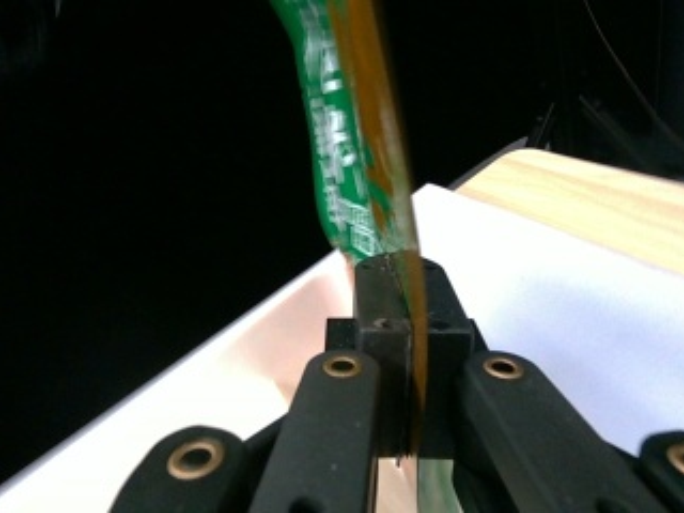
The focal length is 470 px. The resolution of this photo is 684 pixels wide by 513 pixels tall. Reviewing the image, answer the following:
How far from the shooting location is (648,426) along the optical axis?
0.20 m

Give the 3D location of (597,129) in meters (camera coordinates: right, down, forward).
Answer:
(0.657, -0.327, 1.179)

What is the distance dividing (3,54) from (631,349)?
0.86 metres

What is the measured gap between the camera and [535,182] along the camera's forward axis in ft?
1.31

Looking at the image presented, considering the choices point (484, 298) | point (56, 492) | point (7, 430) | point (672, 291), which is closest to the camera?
point (56, 492)

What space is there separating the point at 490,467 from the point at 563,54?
123.1 centimetres

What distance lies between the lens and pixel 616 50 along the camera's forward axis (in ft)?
3.47

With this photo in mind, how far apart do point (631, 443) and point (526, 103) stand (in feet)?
3.78

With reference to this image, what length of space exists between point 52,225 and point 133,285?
17.4 centimetres

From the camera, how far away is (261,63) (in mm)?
851

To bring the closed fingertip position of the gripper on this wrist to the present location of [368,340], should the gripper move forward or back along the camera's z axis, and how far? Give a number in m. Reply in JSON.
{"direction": "back", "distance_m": 0.034}

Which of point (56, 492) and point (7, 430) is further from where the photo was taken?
point (7, 430)

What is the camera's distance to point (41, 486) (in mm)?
193

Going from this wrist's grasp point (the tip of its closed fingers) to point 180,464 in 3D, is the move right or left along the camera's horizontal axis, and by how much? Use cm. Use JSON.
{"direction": "left", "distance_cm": 2.9}

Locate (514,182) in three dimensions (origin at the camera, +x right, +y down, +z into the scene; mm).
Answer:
(153, -66, 410)

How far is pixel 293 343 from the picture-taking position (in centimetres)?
23.3

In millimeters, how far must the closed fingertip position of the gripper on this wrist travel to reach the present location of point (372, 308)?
28

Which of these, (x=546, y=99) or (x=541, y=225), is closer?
(x=541, y=225)

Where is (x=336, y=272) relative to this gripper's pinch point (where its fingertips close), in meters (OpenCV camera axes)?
(-0.013, 0.002, 0.121)

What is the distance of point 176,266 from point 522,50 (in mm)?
946

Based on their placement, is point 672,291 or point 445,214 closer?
point 672,291

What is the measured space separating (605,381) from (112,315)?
878 mm

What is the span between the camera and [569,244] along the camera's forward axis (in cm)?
30.4

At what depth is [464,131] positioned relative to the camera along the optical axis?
1148 millimetres

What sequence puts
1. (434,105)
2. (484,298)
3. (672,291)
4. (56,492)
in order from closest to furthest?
1. (56,492)
2. (672,291)
3. (484,298)
4. (434,105)

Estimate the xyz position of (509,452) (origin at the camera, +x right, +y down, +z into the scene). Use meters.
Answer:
(0.020, 0.023, 0.055)

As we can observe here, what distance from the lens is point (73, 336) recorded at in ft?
2.87
